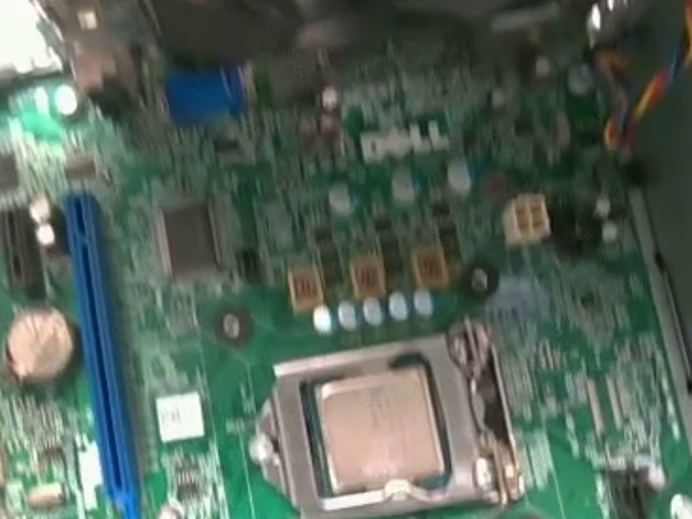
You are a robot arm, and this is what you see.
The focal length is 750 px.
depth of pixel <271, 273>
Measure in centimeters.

roughly 22.4 cm

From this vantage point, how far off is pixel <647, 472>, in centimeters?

roughly 21.4 cm

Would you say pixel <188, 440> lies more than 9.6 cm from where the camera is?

yes

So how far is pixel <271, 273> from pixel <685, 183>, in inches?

roughly 4.7 in

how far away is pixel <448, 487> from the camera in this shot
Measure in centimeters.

roughly 20.9 cm

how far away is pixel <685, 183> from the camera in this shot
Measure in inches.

roughly 8.4 in

